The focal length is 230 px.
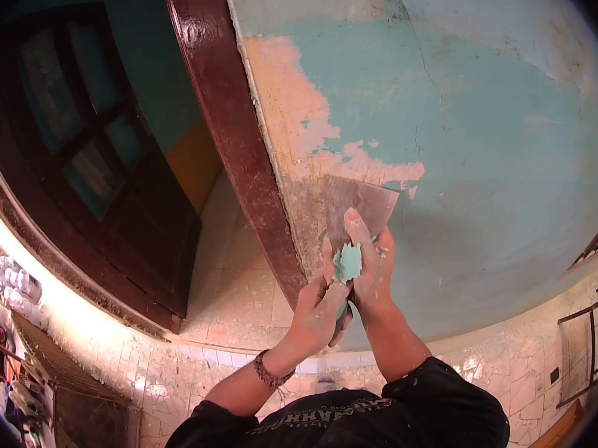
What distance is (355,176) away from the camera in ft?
0.853

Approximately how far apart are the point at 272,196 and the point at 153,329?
141.2cm

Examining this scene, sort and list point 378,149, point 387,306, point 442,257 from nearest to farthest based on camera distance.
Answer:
1. point 378,149
2. point 387,306
3. point 442,257

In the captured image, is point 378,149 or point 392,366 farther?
point 392,366

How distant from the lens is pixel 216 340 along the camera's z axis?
1.165 meters

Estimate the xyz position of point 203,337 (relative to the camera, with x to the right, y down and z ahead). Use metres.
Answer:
(-0.564, 0.680, 1.167)

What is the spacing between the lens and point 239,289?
1378mm

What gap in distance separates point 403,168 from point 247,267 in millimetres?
1347

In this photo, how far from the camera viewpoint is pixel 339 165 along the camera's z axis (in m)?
0.248

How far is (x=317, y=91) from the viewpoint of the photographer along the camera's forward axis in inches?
7.26

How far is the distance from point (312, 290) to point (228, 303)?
4.035 feet

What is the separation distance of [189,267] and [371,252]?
1546 millimetres

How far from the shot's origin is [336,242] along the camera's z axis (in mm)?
269

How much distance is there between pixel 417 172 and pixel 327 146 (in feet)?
0.395

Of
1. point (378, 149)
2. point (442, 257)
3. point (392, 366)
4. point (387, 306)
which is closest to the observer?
point (378, 149)

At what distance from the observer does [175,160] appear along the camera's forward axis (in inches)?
78.76

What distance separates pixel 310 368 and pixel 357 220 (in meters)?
1.229

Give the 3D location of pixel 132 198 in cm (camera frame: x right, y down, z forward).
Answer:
(-80.1, -11.9, 89.1)

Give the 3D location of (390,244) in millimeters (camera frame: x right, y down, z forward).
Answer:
(110, 25, 262)

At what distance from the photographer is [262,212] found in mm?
312

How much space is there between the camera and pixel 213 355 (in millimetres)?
1238

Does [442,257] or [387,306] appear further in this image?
[442,257]
